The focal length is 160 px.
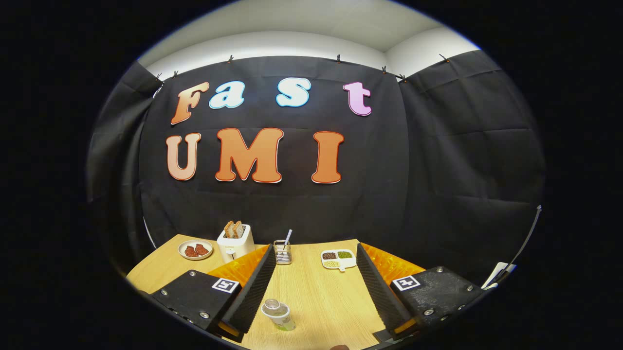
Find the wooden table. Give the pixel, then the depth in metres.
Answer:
(321, 296), 0.384 metres

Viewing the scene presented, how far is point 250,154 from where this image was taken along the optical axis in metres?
0.732

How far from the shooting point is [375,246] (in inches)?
34.67

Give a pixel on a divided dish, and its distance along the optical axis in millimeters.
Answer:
(338,259), 612 millimeters

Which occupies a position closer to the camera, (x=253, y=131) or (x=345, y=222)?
(x=253, y=131)

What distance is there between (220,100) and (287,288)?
1113mm

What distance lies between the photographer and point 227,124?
2.331 feet

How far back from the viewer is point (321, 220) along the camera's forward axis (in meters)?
0.823

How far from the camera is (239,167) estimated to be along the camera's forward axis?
729mm

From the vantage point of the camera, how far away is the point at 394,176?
87.5 centimetres

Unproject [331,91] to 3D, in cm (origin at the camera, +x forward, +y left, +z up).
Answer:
(80.7, -8.9, 61.8)

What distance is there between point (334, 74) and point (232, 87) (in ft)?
2.131

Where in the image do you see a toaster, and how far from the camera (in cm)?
(235, 241), 49.4 cm

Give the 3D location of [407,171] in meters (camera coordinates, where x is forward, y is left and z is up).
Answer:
(0.888, -0.575, 0.069)

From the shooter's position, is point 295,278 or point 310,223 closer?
point 295,278

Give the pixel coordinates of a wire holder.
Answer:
(283, 252)

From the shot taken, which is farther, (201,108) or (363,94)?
(363,94)

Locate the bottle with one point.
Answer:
(278,314)

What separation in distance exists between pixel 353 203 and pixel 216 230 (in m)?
0.796

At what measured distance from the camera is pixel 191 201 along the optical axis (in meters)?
0.712

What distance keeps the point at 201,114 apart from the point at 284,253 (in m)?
0.977

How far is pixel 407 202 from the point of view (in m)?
0.892
